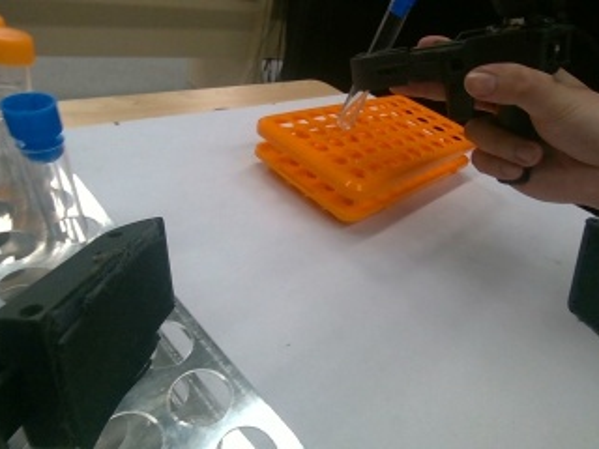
Tell me the distance between the surface at (184, 27) and the surface at (555, 204). Give it in mm. No need to be exact.
1550 mm
From where this photo was taken, how far away is the surface at (289, 330)? Give it in mm. No need to be exact.
246 mm
Between the surface at (12, 223) and the surface at (487, 408), which is further from where the shot was taken?
the surface at (487, 408)
